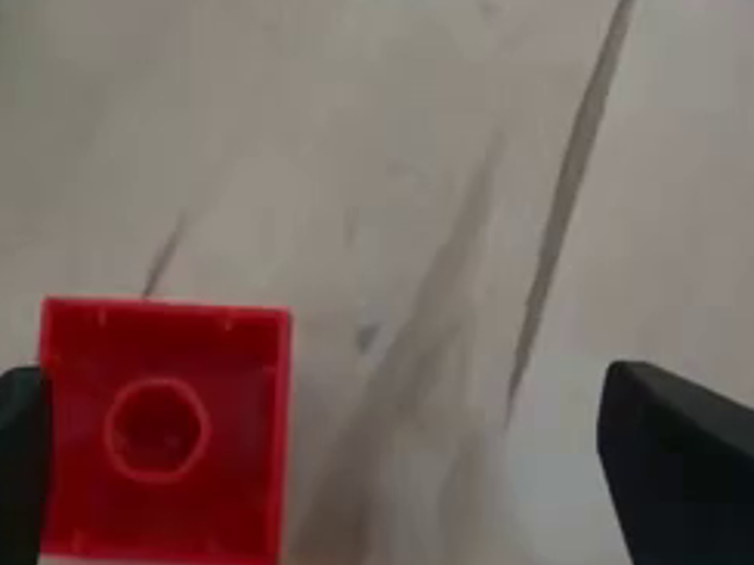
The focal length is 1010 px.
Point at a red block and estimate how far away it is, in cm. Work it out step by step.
Position in the image: (165, 372)
Edge pixels: (154, 561), (168, 305)
Apparent size = sqrt((168 - 154)^2 + (561 - 305)^2) = 256 px
Physical size: about 3.2 cm
Depth = focal length * physical size / apparent size = 1010 * 3.2 / 256 = 12.6 cm
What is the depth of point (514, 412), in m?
0.147
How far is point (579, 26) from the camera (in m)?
0.167
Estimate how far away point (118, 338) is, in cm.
12.9
